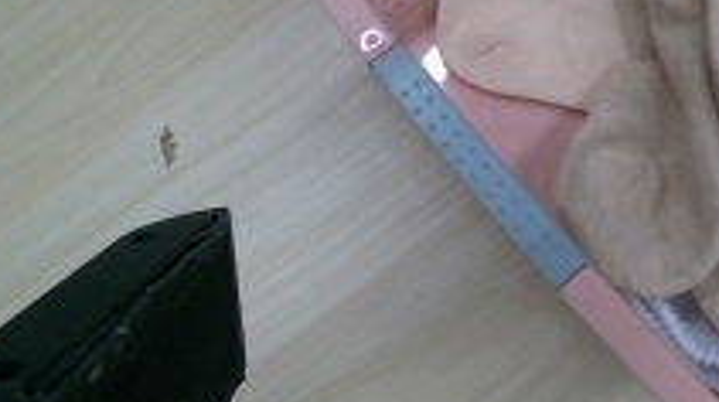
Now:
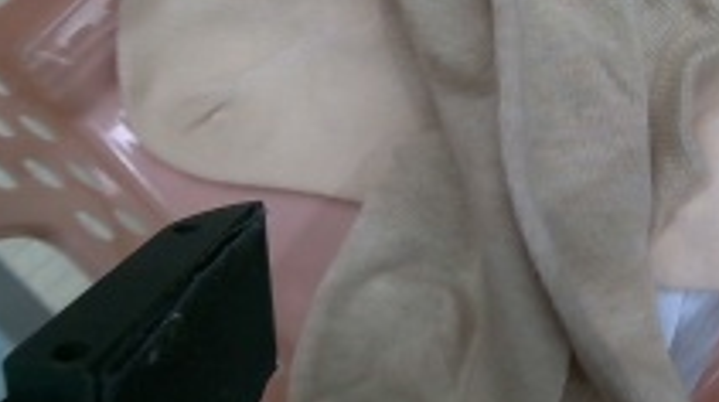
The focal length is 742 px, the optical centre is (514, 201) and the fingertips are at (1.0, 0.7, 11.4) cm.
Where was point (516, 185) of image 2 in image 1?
[715, 67]
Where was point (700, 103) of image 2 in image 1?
out of view
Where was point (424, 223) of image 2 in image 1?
[639, 114]
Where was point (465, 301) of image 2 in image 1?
[662, 171]
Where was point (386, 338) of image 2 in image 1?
[611, 185]
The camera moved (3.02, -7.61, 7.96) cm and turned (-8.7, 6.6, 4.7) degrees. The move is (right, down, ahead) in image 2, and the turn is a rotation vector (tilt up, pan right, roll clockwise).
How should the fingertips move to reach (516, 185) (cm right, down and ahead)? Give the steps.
Same point in image 1: (715, 67)
Lens distortion: small
Without the rotation = (715, 67) rotated by (8.7, -6.6, -4.7) degrees = (615, -62)
Parallax in y = -62 - 185 = -247 px
Pixels from centre = -62 - 201 = -263 px
Depth = (focal length * move down - pixels from centre * move ahead) / parallax = (742 * (-7.61) - (-263) * 7.96) / (-247) = (-5646.62 - (-2093.48)) / (-247) = -3553.14 / (-247) = 14.4 cm
Right of the camera = (x - centre x) * depth / focal length = (516 - 514) * 14.4 / 742 = 0.0 cm
Down from the camera = (y - centre y) * depth / focal length = (185 - 201) * 14.4 / 742 = -0.3 cm
From the fingertips = (right, down, depth) - fingertips = (0.0, -0.3, 14.4) - (1.0, 0.7, 11.4) = (-1.0, -1.0, 3.0) cm
Between the fingers? no
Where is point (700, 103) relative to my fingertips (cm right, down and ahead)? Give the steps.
Same point in image 1: out of view, so can't triangulate
Depth: about 17.6 cm
Right of the camera = (x - centre x) * depth / focal length = (700 - 514) * 17.6 / 742 = 4.4 cm
Down from the camera = (y - centre y) * depth / focal length = (103 - 201) * 17.6 / 742 = -2.3 cm
From the fingertips = (right, down, depth) - fingertips = (4.4, -2.3, 17.6) - (1.0, 0.7, 11.4) = (3.4, -3.0, 6.2) cm
Between the fingers? no
